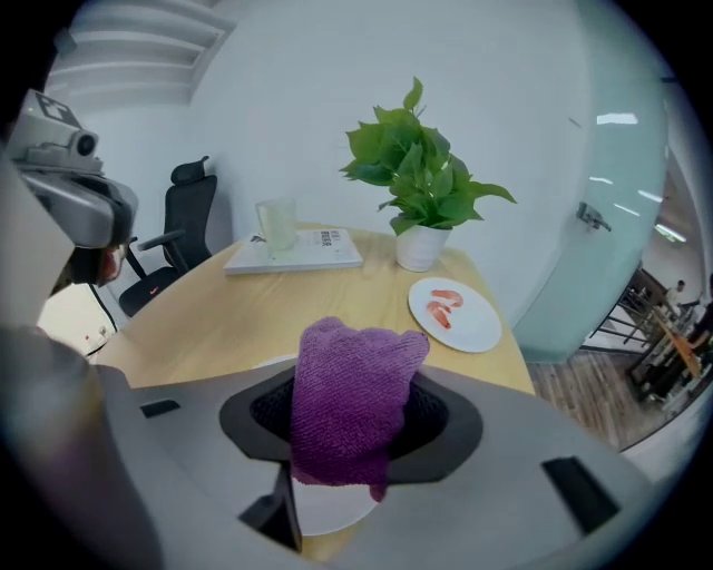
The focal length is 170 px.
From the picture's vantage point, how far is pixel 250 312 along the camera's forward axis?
21.2 centimetres

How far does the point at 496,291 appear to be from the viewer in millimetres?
696

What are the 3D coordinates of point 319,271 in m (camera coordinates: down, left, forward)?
(-0.018, 0.063, 0.304)

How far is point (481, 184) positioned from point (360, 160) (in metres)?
0.203

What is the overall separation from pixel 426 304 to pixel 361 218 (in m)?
0.653

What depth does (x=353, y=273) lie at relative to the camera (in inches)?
12.08

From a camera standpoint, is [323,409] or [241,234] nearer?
[323,409]

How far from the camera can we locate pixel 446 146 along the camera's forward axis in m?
0.207

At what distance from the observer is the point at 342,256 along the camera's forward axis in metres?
0.330

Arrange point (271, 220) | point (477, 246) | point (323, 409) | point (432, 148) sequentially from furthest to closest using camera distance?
point (477, 246) → point (271, 220) → point (432, 148) → point (323, 409)

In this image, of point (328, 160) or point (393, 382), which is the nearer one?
point (393, 382)

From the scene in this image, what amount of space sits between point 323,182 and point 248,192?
54.9cm

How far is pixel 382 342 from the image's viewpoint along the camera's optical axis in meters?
0.083

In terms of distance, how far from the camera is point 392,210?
729 millimetres

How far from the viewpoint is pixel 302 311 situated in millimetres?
224

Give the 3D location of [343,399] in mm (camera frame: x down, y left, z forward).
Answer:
(55, 4, 68)

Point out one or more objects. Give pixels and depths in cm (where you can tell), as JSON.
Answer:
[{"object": "plate", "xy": [329, 508]}, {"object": "cloth", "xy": [351, 396], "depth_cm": 6.8}]

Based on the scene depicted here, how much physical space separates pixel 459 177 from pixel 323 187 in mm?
694
